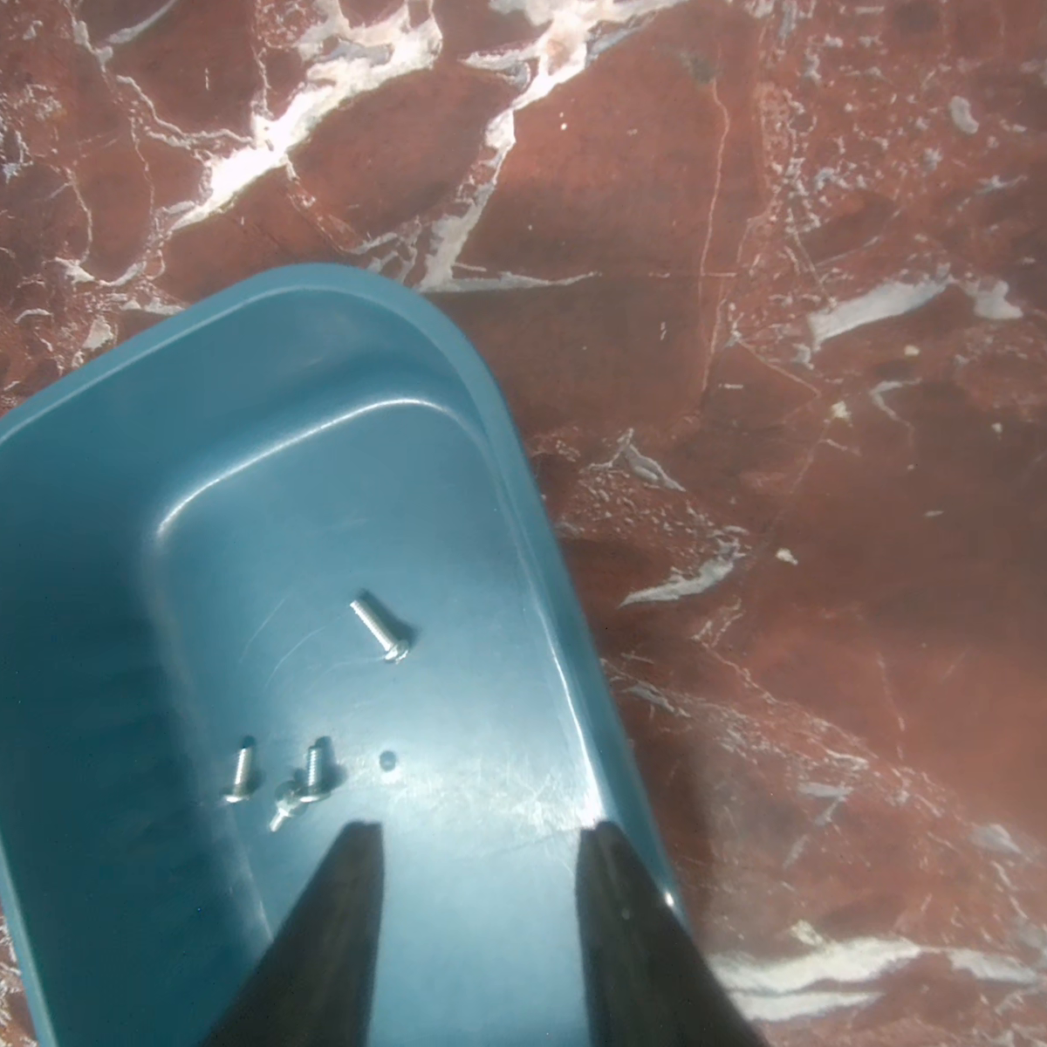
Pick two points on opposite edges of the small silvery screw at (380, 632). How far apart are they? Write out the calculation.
Real size ≈ 2.4 cm
Opposite edges: (352, 600), (402, 657)
Size in pixels = √((402 − 352)² + (657 − 600)²) = 76 px
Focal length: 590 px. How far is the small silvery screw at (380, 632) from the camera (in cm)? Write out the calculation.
Depth = focal length × real size / size in pixels = 590 × 2.4 / 76 = 18.6 cm
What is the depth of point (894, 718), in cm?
16.2
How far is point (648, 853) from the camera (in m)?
0.11
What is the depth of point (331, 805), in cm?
20.0
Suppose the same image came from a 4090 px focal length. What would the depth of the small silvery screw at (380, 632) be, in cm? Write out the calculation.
Depth = focal length × real size / size in pixels = 4090 × 2.4 / 76 = 129.2 cm
